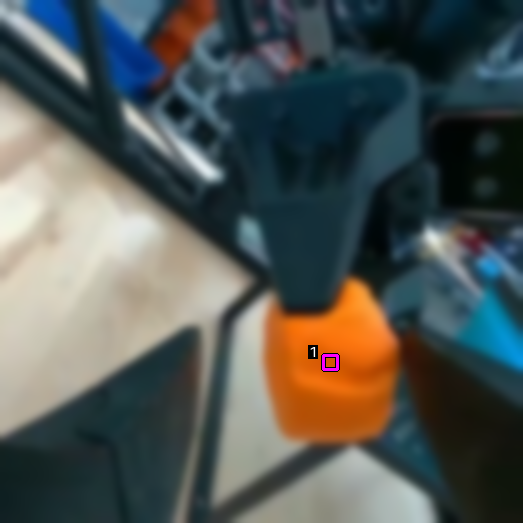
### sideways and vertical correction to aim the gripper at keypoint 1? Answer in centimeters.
right by 0.6 cm; down by 0.3 cm

